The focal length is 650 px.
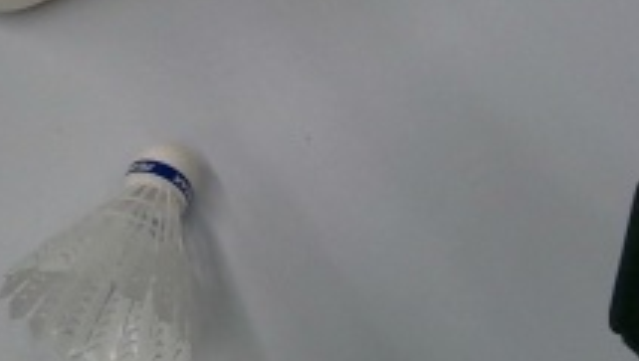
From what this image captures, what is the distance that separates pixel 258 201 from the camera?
0.820 ft

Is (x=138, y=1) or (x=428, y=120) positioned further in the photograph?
(x=138, y=1)

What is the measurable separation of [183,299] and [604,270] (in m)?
0.147

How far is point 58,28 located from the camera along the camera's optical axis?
0.284 metres

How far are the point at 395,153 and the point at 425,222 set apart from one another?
3.0cm

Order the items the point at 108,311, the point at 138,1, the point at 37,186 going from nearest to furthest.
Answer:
the point at 108,311 → the point at 37,186 → the point at 138,1

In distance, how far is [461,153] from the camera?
0.262 metres

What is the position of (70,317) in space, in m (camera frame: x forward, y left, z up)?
(0.225, 0.089, -0.049)

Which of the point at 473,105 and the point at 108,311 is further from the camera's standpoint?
the point at 473,105

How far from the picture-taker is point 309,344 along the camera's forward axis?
0.228 m

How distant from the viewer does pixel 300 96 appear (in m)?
0.272

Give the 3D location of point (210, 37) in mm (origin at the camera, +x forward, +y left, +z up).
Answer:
(284, 49, 64)

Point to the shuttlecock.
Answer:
[123,267]

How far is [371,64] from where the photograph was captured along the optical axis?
0.279 m

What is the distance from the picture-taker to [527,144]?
264mm

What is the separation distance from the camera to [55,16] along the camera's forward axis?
287 millimetres

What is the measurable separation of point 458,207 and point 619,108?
0.260 feet

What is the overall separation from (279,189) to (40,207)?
9.5 centimetres
